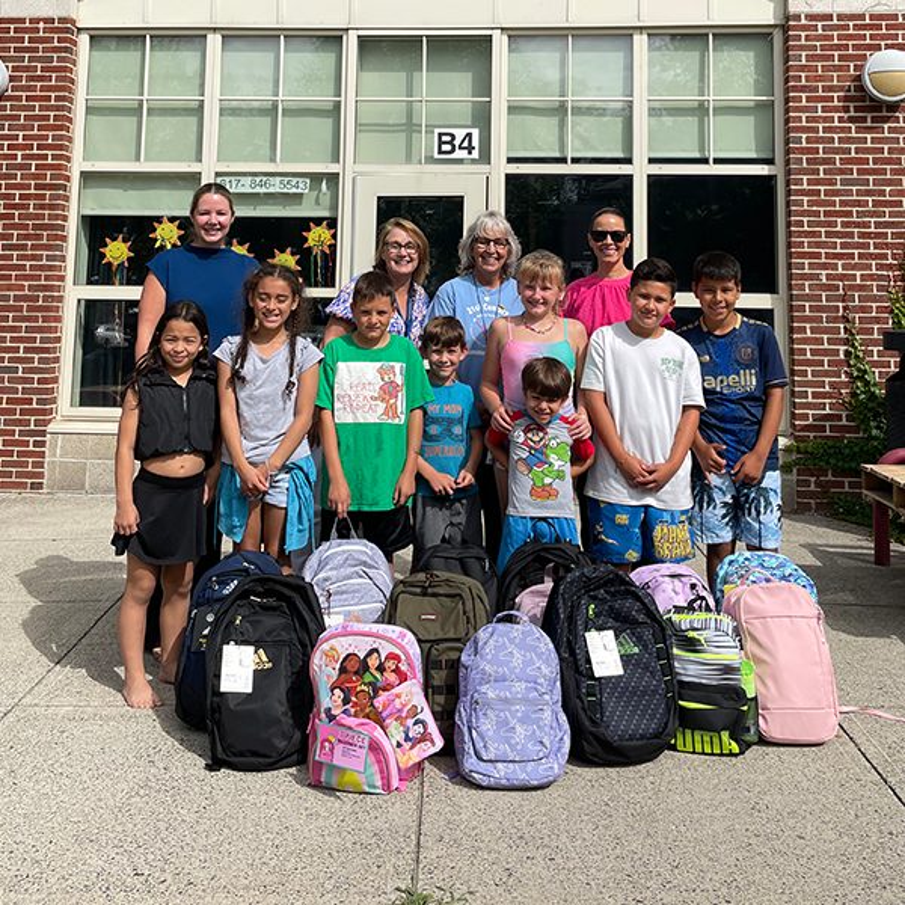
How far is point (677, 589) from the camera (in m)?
3.365
